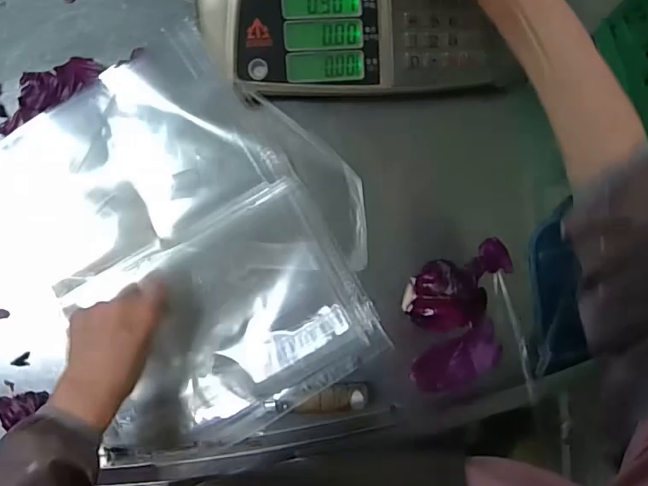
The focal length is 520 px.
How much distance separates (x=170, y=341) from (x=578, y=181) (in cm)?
37.1

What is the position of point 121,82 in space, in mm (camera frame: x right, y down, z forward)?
(-193, -157, 463)

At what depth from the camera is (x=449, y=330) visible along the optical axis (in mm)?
499

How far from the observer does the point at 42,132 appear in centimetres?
45.7

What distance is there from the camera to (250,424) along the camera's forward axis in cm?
46.7

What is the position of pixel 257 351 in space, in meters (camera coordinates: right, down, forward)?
(-0.058, 0.100, 0.468)

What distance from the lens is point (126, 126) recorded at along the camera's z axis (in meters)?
0.467

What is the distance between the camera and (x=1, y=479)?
264 mm

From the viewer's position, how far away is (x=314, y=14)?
445 mm

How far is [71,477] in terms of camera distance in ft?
0.977

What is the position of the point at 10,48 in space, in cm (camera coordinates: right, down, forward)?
(-33.4, -21.6, 46.7)

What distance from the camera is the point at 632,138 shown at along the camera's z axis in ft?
0.932

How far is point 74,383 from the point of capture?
350 millimetres

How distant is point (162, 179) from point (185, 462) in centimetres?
26.8

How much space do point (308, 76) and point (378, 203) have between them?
0.137 meters
